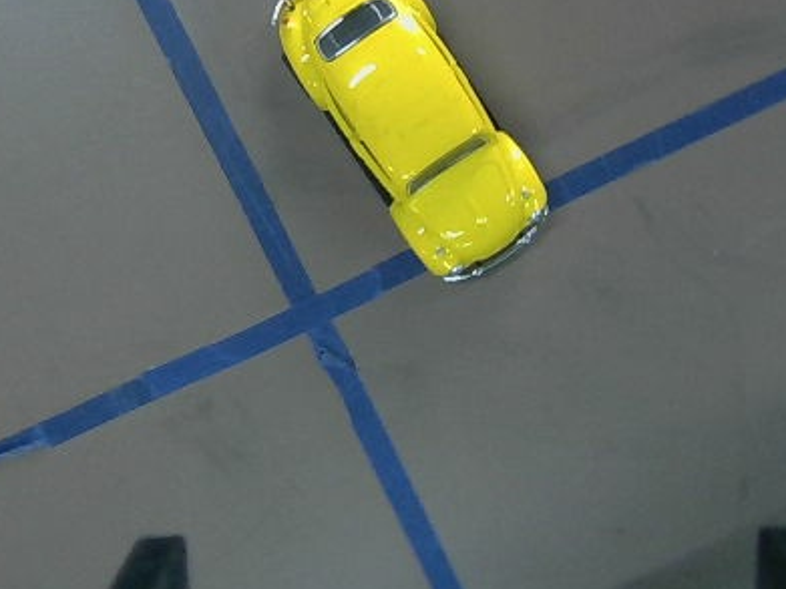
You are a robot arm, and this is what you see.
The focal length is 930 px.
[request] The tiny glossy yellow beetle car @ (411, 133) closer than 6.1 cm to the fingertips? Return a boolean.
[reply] false
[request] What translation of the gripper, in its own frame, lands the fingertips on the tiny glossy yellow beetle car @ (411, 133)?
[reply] 0.8 cm to the left / 7.2 cm up / 13.0 cm forward
